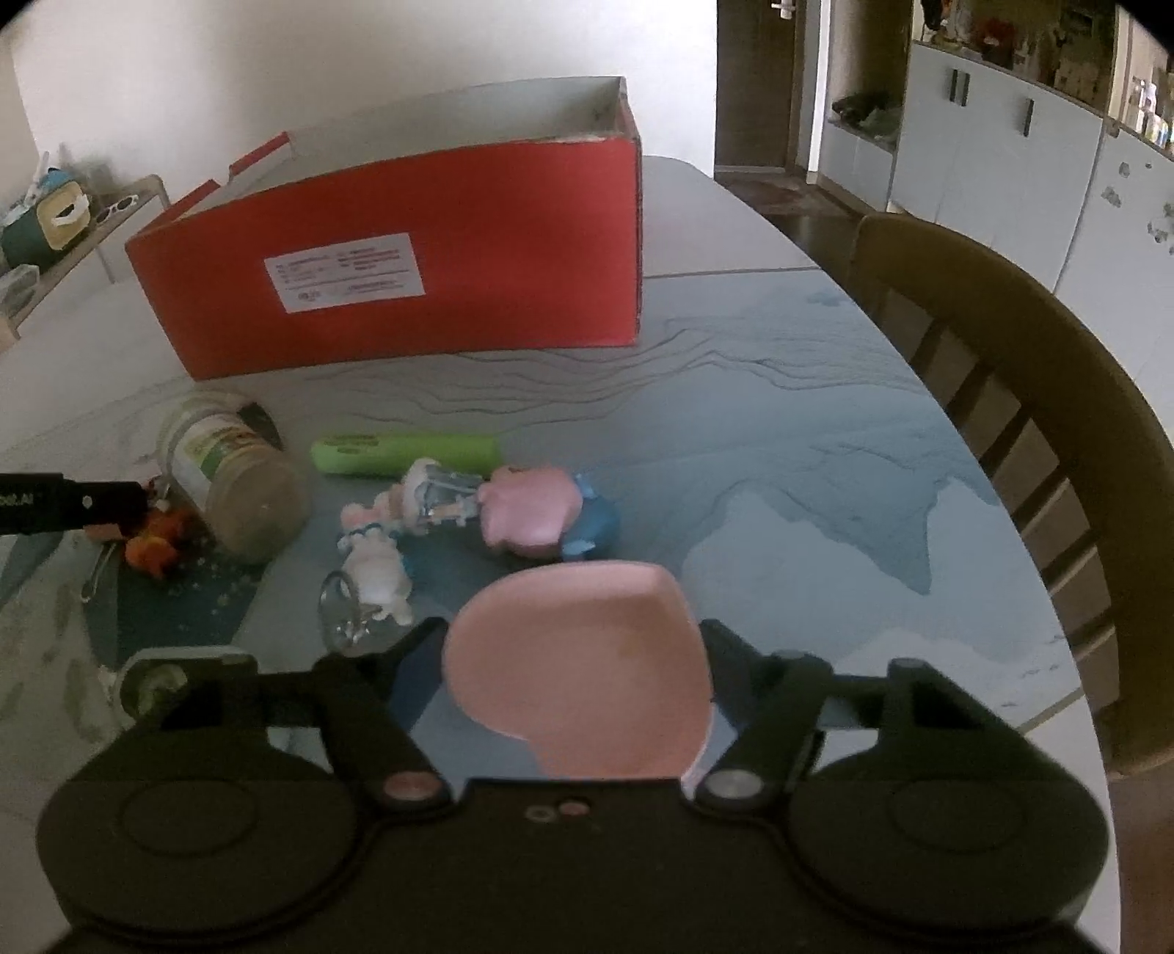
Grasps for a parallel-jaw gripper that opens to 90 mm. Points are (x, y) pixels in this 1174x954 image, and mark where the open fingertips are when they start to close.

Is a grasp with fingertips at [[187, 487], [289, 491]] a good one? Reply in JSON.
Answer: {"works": false, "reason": "too_narrow"}

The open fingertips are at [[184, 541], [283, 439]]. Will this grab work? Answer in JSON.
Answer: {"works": true}

